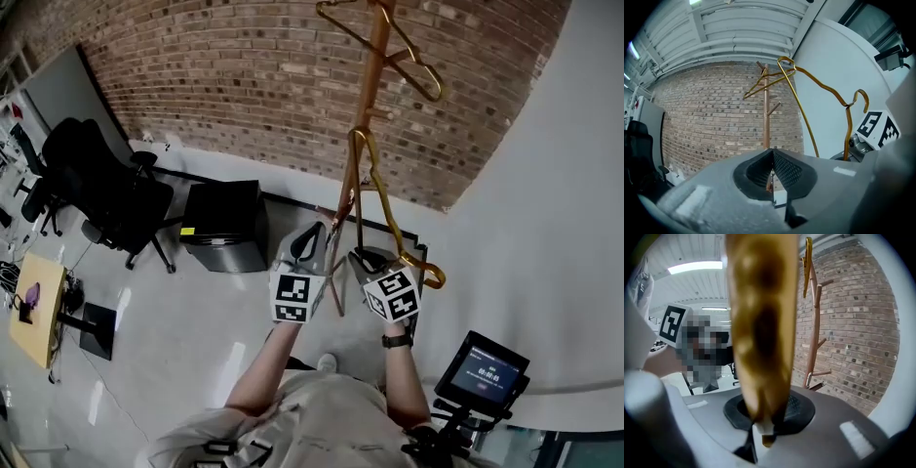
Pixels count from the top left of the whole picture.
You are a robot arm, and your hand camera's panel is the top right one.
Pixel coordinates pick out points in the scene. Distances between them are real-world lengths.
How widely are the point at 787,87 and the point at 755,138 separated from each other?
2.975 ft

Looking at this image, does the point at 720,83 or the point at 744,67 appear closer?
the point at 720,83

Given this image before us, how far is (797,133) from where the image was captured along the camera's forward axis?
91.7 centimetres

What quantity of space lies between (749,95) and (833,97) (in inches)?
28.40

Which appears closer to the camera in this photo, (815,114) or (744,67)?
(815,114)

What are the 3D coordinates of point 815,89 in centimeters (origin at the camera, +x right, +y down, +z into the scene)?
(53.2, -32.6, 70.4)

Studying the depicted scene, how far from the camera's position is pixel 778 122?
891 mm

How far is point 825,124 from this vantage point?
578 mm

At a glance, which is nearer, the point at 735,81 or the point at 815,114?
the point at 815,114

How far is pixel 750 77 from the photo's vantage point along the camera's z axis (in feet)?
3.175

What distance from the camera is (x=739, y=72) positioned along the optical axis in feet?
3.111

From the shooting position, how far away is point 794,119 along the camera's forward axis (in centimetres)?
95.6

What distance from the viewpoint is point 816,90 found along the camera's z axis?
0.691m

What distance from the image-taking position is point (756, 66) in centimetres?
105.9

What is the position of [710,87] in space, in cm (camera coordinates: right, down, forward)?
(-90.9, -43.7, 78.7)

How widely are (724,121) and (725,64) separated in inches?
41.26

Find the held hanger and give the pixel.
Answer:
(826, 87)

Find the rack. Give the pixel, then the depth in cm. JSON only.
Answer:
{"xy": [766, 119], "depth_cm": 33.0}

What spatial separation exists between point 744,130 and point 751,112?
23.9cm
